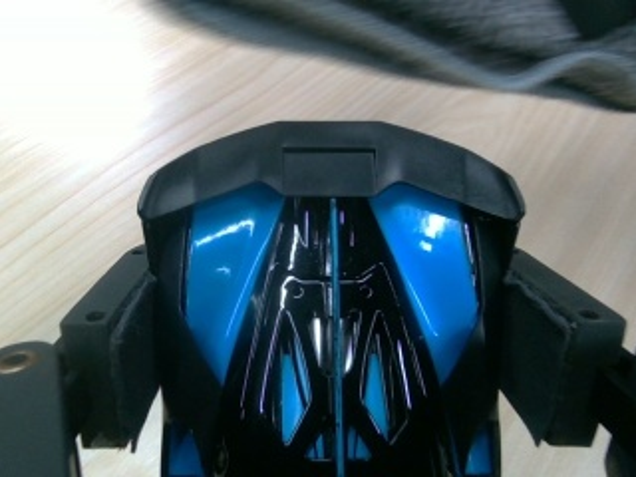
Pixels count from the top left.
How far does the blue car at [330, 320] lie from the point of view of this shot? The blue car at [330, 320] sits about 2.9in away.
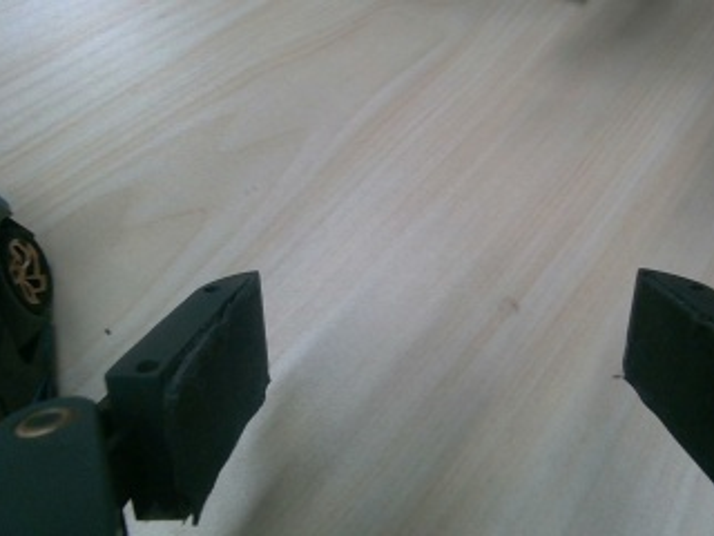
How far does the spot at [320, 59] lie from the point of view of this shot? The spot at [320, 59] sits about 7.0in away.
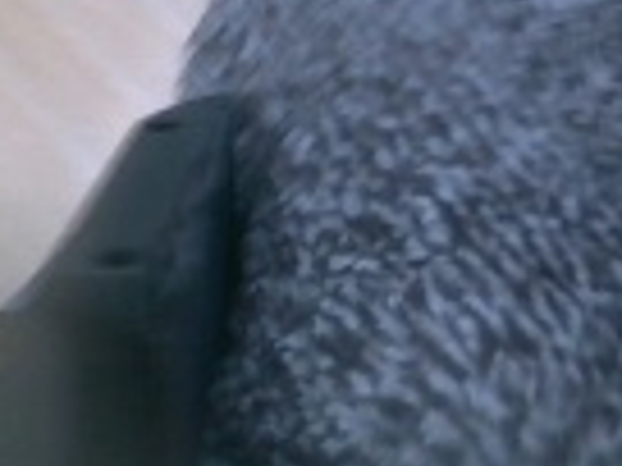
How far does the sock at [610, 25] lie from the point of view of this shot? The sock at [610, 25] sits about 3.6in away.
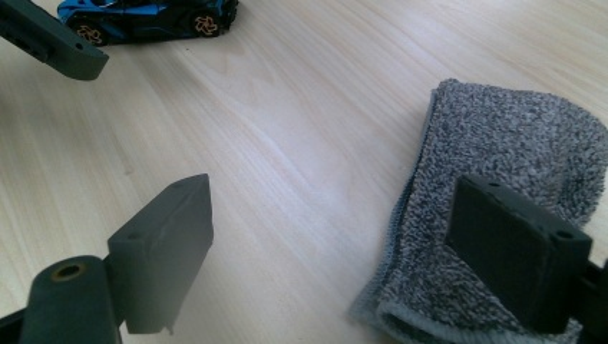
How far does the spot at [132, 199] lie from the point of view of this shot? The spot at [132, 199] sits about 7.0in away.
